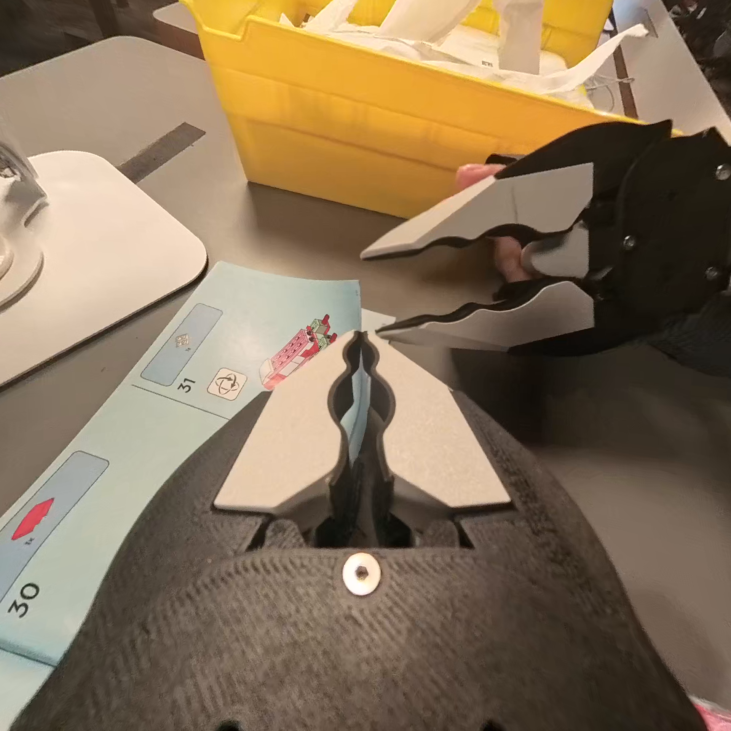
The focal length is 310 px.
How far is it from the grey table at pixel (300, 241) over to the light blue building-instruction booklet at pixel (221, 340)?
9.8 centimeters
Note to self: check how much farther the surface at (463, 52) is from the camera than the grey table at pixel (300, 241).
3.5 centimeters
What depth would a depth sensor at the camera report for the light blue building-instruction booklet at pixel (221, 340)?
17.7 centimeters
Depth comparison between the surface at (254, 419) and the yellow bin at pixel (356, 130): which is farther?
the yellow bin at pixel (356, 130)
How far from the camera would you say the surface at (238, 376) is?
16.8 centimeters
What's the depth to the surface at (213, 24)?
17.5 centimeters
